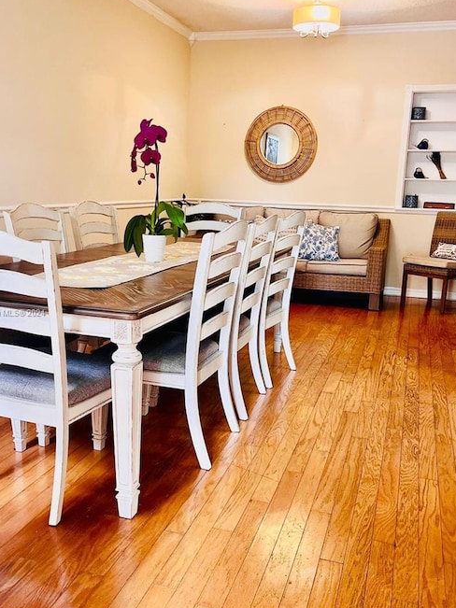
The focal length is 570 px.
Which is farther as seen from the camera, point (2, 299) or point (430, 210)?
point (430, 210)

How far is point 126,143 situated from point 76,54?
957 millimetres

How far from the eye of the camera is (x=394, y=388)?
336 centimetres

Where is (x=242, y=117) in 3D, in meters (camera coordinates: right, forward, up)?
(0.16, 6.24, 2.04)

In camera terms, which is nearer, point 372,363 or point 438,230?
point 372,363

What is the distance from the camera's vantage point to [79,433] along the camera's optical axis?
2.62 m

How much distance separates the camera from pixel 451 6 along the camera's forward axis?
4.89 metres

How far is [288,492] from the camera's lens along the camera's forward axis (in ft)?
7.20

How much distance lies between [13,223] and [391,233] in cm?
408

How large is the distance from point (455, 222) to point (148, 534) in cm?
465

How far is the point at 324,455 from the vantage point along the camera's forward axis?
2.51 meters

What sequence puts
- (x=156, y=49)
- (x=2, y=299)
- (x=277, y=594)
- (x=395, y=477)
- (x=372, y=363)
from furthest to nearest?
(x=156, y=49) > (x=372, y=363) > (x=395, y=477) > (x=2, y=299) > (x=277, y=594)

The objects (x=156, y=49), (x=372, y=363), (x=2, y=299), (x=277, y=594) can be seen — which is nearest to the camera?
(x=277, y=594)

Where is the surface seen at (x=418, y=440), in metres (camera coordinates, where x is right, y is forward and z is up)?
(0.90, 2.68, -0.64)

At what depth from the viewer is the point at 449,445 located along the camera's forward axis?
263 cm

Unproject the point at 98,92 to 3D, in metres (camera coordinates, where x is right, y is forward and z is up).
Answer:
(-1.03, 4.53, 1.68)

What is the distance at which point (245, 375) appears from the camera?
3.53 m

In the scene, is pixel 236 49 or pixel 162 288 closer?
pixel 162 288

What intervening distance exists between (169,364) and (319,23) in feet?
11.5

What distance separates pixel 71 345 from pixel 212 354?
0.95 meters

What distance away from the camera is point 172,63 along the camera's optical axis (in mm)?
5841

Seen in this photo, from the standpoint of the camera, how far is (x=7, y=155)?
3596 mm

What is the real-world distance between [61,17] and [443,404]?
11.8 ft
